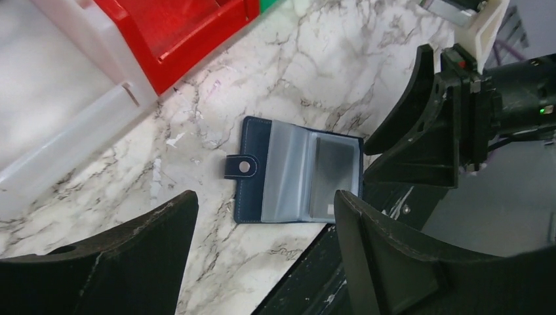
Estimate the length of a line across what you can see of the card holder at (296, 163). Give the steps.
Actual size ≈ 9.8 cm
Opposite edges: (293, 125), (293, 222)
Size in pixels = 222 − 125 = 97 px
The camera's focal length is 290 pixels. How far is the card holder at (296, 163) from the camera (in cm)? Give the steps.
Depth = focal length × actual size ÷ size in pixels = 290 × 9.8 ÷ 97 = 29.3 cm
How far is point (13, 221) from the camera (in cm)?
19.4
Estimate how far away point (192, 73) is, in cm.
25.6
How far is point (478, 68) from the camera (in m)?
0.207
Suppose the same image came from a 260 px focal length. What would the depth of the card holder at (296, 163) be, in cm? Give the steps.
Depth = focal length × actual size ÷ size in pixels = 260 × 9.8 ÷ 97 = 26.3 cm
